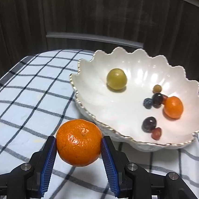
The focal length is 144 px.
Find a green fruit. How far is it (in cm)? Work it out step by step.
Pixel: (116, 79)
Edge pixels: (106, 79), (127, 80)
Span in pixels = √((127 − 106)² + (80 − 79)²) = 21 px
Actual span ≈ 4.6 cm
Distance = focal length × actual span / span in pixels = 144 × 4.6 / 21 = 31.5 cm
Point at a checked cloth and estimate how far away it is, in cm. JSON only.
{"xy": [20, 108], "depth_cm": 28.9}
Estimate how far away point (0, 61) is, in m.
0.943
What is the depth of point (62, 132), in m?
0.119
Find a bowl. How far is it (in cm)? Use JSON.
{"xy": [190, 89], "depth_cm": 25.2}
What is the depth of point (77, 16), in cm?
68.5
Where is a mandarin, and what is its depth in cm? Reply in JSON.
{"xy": [79, 142], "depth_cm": 11.0}
